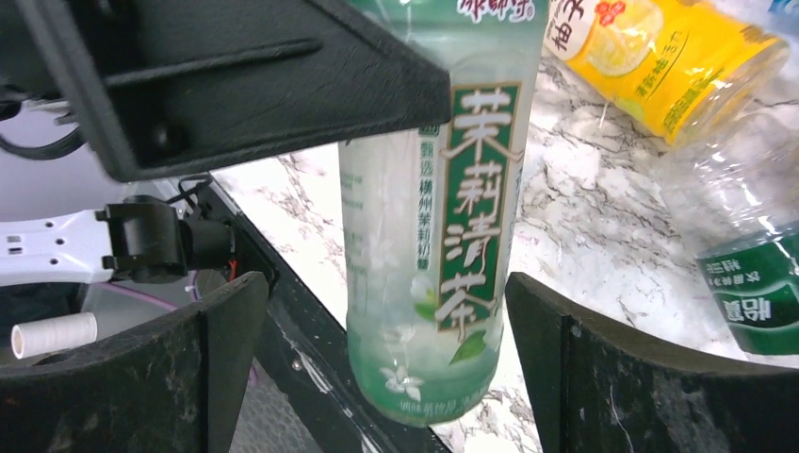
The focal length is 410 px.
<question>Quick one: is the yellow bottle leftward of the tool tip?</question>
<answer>no</answer>
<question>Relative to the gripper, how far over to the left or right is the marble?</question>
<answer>right by 150 mm</answer>
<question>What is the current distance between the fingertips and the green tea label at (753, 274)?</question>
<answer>about 190 mm</answer>
